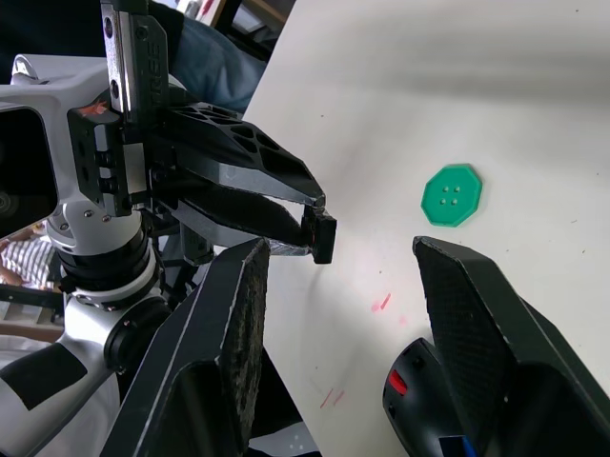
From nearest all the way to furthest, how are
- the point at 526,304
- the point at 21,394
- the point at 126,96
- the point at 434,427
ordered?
the point at 526,304 < the point at 126,96 < the point at 434,427 < the point at 21,394

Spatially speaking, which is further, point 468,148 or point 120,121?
point 468,148

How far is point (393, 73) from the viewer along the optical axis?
35.9cm

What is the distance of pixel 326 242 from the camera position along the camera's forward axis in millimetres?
118

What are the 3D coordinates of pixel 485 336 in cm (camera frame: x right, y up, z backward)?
(3.3, -2.0, -6.5)

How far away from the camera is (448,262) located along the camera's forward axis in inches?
3.11

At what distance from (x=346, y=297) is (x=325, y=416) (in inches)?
3.95

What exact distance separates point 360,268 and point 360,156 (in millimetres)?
113

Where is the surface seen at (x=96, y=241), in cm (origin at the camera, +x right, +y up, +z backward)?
(-13.2, -1.0, -23.8)

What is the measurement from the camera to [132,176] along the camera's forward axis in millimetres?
146

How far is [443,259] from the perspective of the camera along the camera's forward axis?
0.266 feet

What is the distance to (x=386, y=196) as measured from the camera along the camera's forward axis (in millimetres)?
316

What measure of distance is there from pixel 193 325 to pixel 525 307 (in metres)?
0.059

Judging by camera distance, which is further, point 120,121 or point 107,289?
point 107,289

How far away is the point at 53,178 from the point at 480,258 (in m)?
0.160

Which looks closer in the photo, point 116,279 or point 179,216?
point 179,216

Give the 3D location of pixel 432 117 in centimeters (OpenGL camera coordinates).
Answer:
(10.9, 9.0, -30.2)

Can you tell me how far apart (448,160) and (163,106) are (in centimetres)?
21.2

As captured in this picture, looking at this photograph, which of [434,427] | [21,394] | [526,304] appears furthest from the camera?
[21,394]

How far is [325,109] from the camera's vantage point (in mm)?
437

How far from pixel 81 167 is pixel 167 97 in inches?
1.79

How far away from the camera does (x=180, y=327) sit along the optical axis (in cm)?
6.4

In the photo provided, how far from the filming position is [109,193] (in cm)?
14.5
